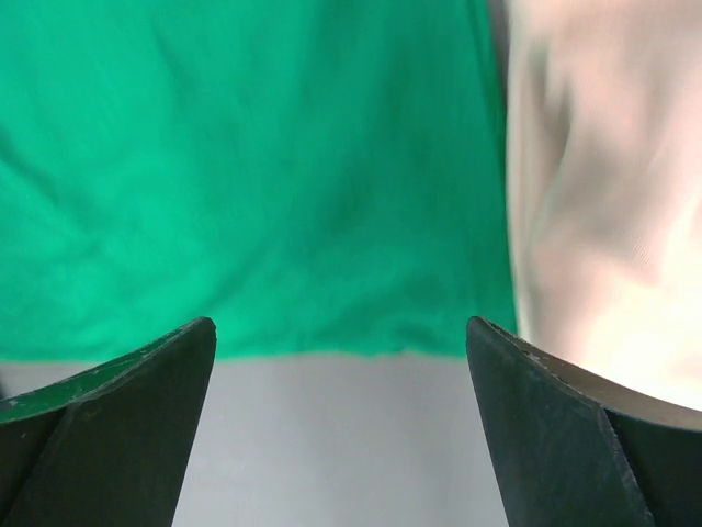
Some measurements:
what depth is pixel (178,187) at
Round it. 20 cm
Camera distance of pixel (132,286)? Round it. 24 cm
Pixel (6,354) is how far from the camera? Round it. 30 cm
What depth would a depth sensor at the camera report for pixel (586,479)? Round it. 8 cm
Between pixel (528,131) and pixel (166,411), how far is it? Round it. 13 cm
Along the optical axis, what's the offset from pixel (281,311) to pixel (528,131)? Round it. -8 cm
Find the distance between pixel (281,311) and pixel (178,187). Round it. 8 cm
